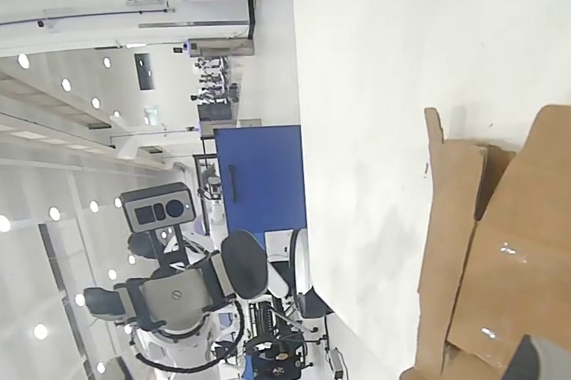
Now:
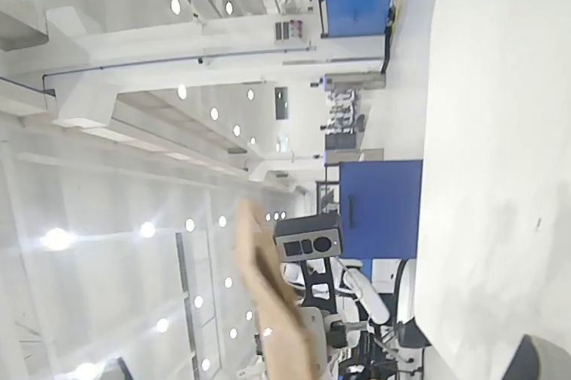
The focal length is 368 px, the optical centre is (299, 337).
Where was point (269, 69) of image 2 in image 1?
[124, 32]
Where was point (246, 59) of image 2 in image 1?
[96, 22]
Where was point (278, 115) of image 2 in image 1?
[142, 86]
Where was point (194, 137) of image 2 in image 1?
[46, 113]
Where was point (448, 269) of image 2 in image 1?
[337, 234]
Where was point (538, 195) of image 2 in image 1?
[419, 145]
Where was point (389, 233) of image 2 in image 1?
[277, 203]
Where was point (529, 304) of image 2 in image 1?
[422, 260]
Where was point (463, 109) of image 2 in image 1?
[332, 62]
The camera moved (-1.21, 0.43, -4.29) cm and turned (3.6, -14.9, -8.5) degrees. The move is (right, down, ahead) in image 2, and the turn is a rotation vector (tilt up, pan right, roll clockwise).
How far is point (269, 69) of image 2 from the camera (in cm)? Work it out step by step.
Same point in image 1: (124, 32)
Lens distortion: too large to triangulate
Depth ≈ 480.2 cm
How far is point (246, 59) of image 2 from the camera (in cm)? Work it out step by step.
Same point in image 1: (96, 22)
Lens distortion: too large to triangulate
Depth ≈ 469.7 cm
